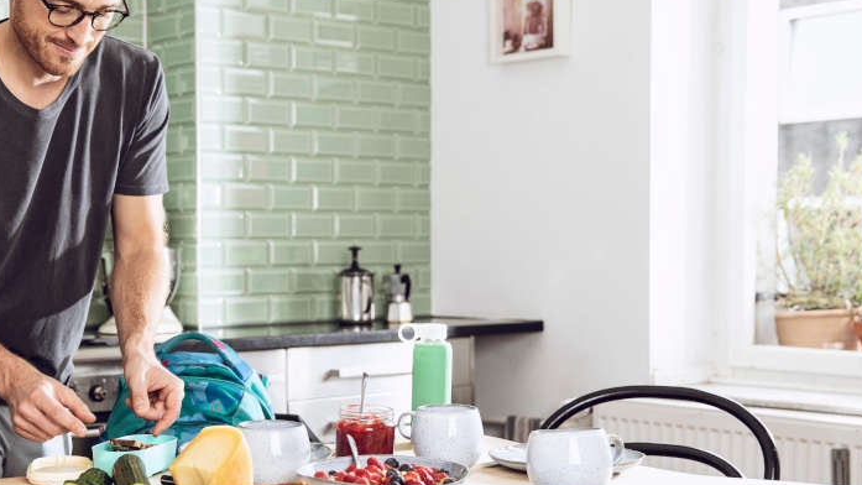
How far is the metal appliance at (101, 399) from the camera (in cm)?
323.4
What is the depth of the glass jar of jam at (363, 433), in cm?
194.0
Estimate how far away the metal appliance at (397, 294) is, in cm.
409.8
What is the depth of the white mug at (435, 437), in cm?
188.1
